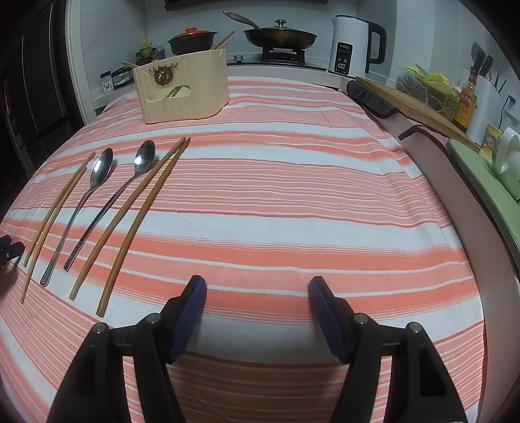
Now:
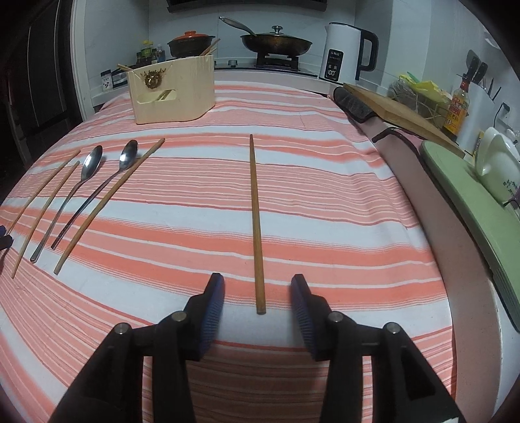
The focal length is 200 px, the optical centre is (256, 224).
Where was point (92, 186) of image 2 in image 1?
[105, 194]
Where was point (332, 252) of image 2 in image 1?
[384, 258]
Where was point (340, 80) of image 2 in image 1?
[350, 74]
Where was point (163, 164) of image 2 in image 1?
[187, 166]
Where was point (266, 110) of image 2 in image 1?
[285, 106]
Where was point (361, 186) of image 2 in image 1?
[397, 186]
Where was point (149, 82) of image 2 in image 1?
[159, 78]
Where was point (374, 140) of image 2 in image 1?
[400, 137]
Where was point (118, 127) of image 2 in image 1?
[126, 128]
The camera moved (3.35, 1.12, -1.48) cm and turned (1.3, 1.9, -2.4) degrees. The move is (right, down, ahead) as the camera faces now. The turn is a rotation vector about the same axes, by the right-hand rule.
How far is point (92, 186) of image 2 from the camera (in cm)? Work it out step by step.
Same point in image 1: (105, 194)
Lens distortion: too large to triangulate
Depth ≈ 19.4 cm
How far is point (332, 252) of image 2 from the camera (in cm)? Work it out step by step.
Same point in image 1: (384, 258)
Lens distortion: too large to triangulate
Depth ≈ 14.8 cm
